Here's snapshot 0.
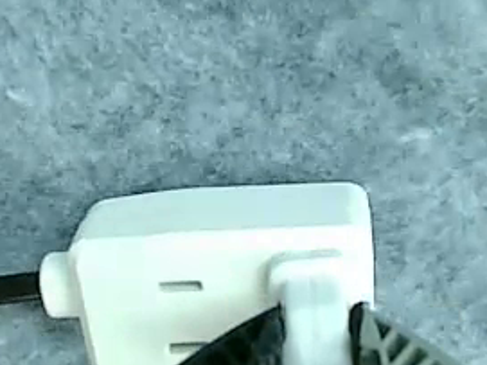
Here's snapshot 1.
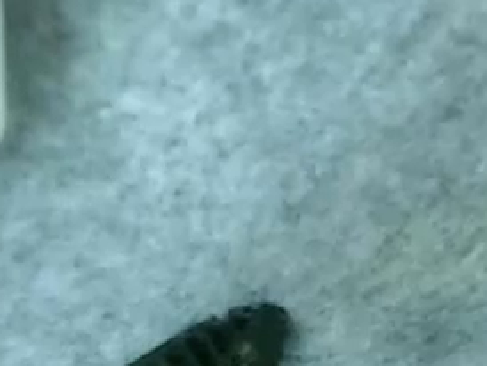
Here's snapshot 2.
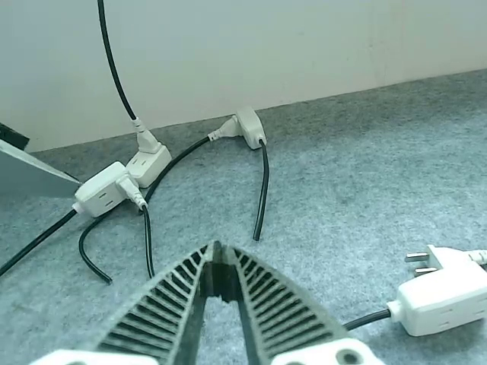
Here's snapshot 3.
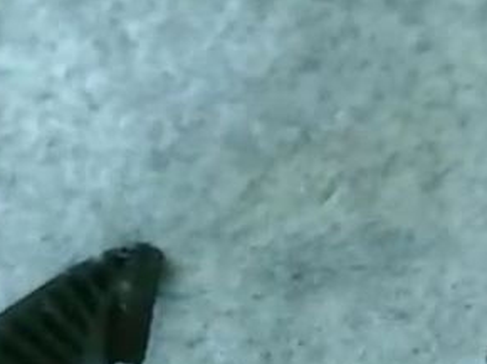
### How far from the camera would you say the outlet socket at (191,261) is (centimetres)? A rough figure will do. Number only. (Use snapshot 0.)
14

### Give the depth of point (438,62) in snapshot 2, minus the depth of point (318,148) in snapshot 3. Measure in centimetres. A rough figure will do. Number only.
34

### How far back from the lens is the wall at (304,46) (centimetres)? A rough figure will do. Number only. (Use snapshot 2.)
41

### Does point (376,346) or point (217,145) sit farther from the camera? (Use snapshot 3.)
point (376,346)

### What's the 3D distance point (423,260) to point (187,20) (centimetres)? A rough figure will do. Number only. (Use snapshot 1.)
5

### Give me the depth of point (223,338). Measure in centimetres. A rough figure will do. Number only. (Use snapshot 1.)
10

